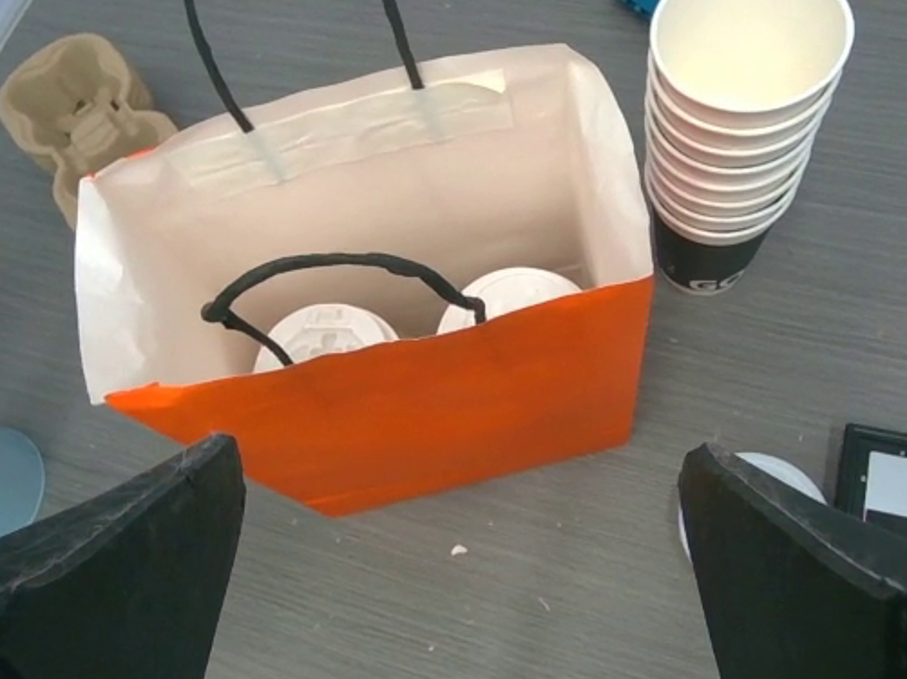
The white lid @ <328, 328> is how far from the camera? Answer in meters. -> 0.432
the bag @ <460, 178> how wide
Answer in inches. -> 8.8
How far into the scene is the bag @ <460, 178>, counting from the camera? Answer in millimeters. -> 391
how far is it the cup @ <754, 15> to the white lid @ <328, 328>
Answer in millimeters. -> 267
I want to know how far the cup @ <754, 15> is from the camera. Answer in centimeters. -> 37.3
